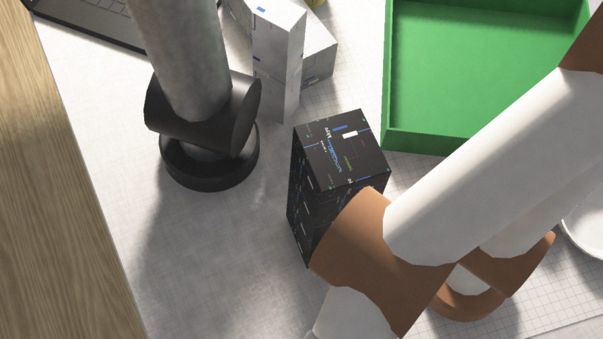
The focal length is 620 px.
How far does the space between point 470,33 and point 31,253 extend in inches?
44.49

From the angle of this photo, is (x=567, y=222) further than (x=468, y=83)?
No

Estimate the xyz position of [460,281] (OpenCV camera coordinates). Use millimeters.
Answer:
(171, 121, 664)

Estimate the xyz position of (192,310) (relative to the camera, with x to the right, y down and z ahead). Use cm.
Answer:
(-12.3, 16.0, 70.0)

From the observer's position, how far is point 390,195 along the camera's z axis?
782 mm

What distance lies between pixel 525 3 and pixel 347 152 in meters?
0.51

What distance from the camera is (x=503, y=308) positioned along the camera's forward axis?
72.0 cm

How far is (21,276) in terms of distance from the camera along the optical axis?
1.45 meters

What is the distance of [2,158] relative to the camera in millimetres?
1587

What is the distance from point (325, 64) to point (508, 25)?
0.30 m

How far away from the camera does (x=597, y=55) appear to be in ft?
1.12

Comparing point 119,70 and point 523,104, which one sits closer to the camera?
point 523,104

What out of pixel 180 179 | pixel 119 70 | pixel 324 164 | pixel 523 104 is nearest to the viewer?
pixel 523 104

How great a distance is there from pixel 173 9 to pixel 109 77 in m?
0.41

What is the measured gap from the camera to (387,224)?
1.434 feet

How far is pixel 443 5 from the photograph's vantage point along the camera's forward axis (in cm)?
93.6

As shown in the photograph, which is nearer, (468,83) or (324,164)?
(324,164)

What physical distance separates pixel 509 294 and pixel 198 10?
0.39 metres

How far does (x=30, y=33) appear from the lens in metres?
1.78

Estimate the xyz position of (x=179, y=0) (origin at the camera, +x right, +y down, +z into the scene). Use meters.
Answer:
(-0.092, -0.128, 0.467)

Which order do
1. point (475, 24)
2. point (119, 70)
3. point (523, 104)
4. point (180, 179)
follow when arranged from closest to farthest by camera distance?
point (523, 104), point (180, 179), point (119, 70), point (475, 24)

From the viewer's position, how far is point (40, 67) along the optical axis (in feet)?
5.67

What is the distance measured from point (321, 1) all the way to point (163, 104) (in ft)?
1.16
